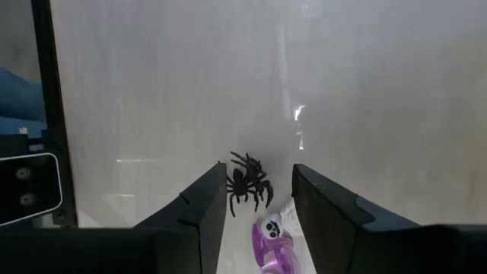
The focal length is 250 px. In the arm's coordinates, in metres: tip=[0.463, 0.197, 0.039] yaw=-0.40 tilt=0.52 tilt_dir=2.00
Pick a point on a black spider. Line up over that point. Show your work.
Black spider: pixel (256, 174)
Going straight down, the gripper lands at: (283, 168)
Offset right in the picture ≈ -0.016 m
Offset up in the picture ≈ -0.004 m
Picture right, in the arm's axes = (cos(yaw), sin(yaw)) = (cos(-0.40), sin(-0.40)) = (0.921, -0.389)
Picture up, in the arm's axes = (-sin(yaw), cos(yaw)) = (0.389, 0.921)
Move = offset right * picture right + offset up * picture up = -0.016 * (0.921, -0.389) + (-0.004) * (0.389, 0.921) = (-0.016, 0.003) m
Goal = tip + move = (0.463, 0.197) + (-0.016, 0.003) = (0.447, 0.200) m
Length of the move = sqrt((-0.016)^2 + 0.003^2) = 0.016 m
Lined up before the move (within 0.02 m)? 0.016 < 0.02, so yes
